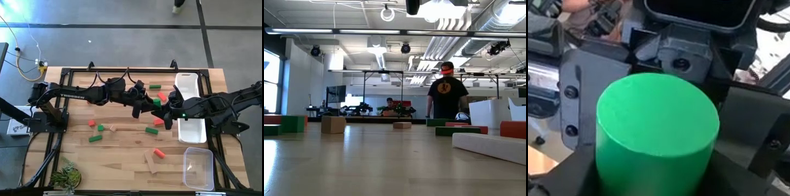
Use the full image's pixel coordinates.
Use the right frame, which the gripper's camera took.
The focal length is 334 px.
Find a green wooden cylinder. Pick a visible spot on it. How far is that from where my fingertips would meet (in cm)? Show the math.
Where the fingertips would meet: pixel (645, 161), depth: about 11.0 cm
Green wooden cylinder: pixel (655, 162), depth: about 7.6 cm
Ahead = object depth - fingertip depth = 7.6 - 11.0 = -3.4 cm
Right of the fingertips: about -0.1 cm
Down from the fingertips: about -0.6 cm
Straight-line distance = sqrt(ahead^2 + right^2 + down^2) = sqrt((-3.4)^2 + (-0.1)^2 + (-0.6)^2) = 3.5 cm
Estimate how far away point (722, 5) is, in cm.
13.2
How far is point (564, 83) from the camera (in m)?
0.153
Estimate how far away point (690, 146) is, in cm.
7.7
